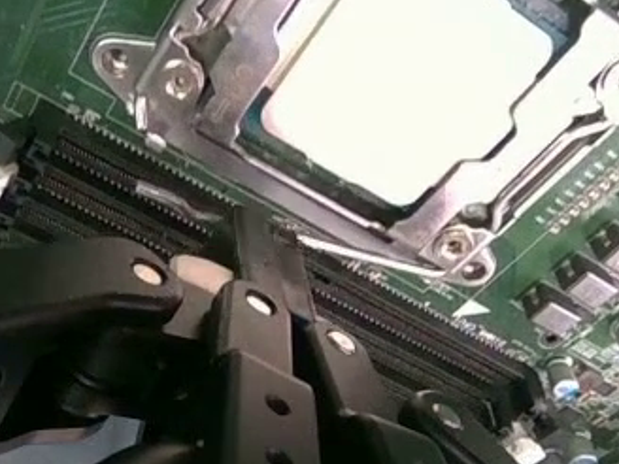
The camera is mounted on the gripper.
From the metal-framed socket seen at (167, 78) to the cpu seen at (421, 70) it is 4.8 cm.
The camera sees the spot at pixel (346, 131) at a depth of 15.2 cm.
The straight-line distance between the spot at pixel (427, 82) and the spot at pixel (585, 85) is 3.2 cm.
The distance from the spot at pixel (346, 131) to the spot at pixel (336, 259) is 3.9 cm.
